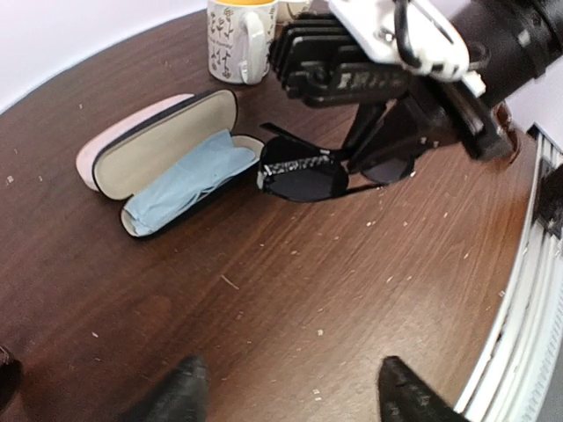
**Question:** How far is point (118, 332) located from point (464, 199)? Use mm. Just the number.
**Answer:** 413

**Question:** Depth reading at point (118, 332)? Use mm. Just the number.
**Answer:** 209

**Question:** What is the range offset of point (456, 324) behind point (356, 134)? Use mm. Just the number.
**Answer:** 77

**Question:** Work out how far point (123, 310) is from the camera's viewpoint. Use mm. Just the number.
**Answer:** 219

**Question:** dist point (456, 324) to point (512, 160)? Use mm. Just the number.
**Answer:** 315

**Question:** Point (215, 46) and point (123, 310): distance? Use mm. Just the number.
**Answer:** 317

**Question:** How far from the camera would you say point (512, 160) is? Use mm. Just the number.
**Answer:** 389

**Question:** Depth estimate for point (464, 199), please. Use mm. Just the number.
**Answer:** 339

